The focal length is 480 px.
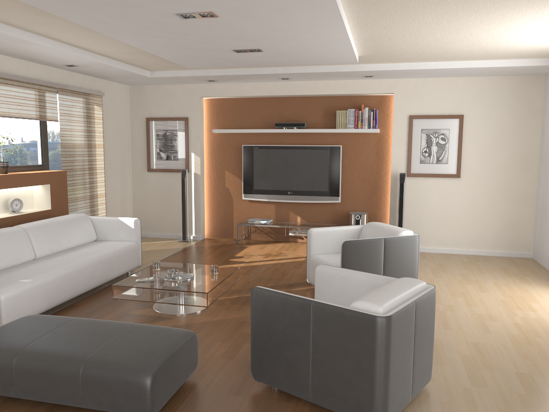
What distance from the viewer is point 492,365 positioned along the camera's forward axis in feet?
11.0

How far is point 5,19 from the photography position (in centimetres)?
407

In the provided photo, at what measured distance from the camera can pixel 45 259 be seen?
484cm

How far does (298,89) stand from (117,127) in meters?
2.91

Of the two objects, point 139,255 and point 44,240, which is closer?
point 44,240

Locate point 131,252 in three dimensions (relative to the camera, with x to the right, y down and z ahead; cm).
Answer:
(-167, 54, 556)

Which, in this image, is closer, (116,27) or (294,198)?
(116,27)

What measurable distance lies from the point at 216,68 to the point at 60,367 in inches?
189

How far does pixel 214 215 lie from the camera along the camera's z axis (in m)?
8.00

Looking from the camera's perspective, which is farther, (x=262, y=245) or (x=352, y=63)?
(x=262, y=245)

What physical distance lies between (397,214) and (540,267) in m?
1.97

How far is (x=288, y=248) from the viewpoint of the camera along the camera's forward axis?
7239mm

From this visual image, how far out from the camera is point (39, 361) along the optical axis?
2687mm

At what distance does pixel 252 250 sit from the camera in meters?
7.07

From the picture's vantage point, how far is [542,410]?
2780 millimetres

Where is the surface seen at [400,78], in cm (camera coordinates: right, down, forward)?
(180, -183, 682)

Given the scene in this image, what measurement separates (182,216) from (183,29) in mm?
3975

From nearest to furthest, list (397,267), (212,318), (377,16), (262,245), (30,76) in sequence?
1. (377,16)
2. (212,318)
3. (397,267)
4. (30,76)
5. (262,245)

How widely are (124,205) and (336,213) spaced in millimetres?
3454

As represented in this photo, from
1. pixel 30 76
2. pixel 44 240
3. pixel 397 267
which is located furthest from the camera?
pixel 30 76

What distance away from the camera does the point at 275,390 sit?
299cm

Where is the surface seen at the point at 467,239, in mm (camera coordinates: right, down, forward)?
(2785, 484, 6871)

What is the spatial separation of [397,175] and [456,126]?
3.49ft
